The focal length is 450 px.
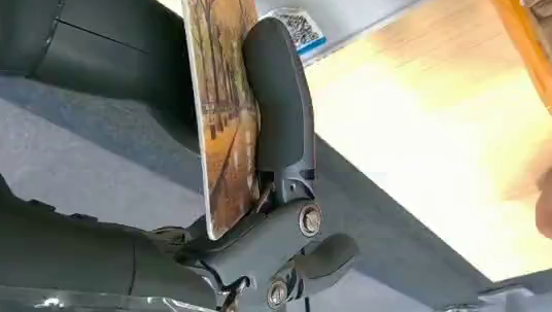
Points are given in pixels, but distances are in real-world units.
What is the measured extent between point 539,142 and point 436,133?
80 mm

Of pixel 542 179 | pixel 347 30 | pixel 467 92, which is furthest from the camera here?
pixel 542 179

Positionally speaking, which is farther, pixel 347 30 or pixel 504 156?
pixel 504 156

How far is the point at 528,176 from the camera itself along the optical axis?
0.34m

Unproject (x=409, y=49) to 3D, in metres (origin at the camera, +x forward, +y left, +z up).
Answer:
(0.221, -0.066, 0.053)

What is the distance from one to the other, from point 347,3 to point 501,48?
11.1 centimetres

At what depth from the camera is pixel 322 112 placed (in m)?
0.25

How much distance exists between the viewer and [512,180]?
1.118 feet

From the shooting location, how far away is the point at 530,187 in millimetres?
355

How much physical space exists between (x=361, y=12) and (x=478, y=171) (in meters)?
0.21

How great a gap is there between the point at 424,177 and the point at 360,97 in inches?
4.32

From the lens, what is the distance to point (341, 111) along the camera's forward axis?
0.25 meters

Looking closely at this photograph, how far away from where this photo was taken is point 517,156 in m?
0.31

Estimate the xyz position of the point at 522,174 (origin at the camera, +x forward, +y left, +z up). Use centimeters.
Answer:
(33.5, -18.3, -1.4)

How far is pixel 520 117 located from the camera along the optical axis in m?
0.28

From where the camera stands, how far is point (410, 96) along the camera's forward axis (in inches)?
9.80

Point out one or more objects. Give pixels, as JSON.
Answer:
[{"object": "card", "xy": [213, 58]}]

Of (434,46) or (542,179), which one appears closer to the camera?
(434,46)
